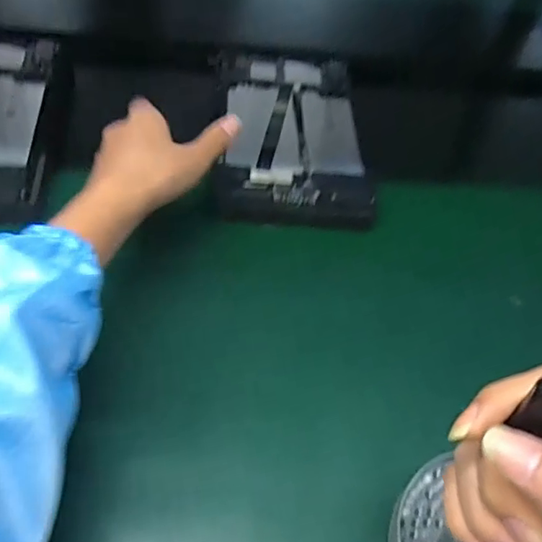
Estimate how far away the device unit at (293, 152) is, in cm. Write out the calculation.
Edge pixels: (291, 59), (291, 223)
Physical size ≈ 16.8 cm
Size in the image = 223 - 59 = 164 px
Focal length ≈ 550 px
Depth = focal length × physical size / size in the image = 550 × 16.8 / 164 = 56.3 cm
